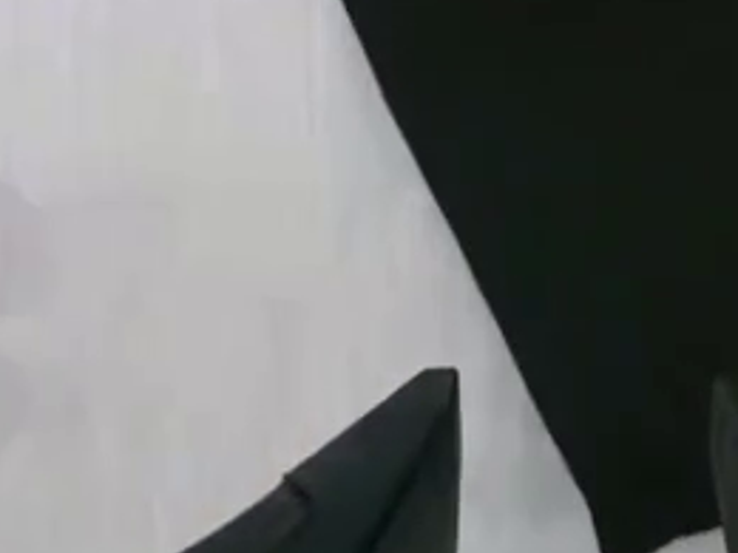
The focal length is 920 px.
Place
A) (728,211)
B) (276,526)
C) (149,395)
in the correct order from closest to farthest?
(276,526) → (728,211) → (149,395)

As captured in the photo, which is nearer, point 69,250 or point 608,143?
point 608,143

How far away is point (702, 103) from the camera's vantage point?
17.4 centimetres

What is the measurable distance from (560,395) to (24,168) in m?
0.140

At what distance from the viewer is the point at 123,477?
0.217 m

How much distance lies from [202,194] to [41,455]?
7.1 centimetres

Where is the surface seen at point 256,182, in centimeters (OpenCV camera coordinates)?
(-2.4, -2.1, 21.0)

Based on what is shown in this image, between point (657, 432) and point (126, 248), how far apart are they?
0.126m

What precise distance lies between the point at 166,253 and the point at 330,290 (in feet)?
0.136

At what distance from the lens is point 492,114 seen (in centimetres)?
19.0

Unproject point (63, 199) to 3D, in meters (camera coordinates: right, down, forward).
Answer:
(-0.071, -0.018, 0.229)

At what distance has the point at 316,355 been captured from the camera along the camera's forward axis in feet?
0.660

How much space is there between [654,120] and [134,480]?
138mm

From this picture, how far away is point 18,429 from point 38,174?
60 millimetres

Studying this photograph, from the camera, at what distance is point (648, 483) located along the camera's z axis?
6.79 inches

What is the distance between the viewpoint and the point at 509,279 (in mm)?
186

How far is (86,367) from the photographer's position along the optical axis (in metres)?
0.223

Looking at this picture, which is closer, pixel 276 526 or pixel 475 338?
pixel 276 526

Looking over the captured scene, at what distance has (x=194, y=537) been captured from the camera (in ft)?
0.685

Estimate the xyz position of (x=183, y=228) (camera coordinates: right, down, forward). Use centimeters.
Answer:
(-4.1, -1.1, 21.6)

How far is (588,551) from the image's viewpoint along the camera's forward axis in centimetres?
17.7

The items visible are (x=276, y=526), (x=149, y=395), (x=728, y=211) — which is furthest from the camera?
(x=149, y=395)
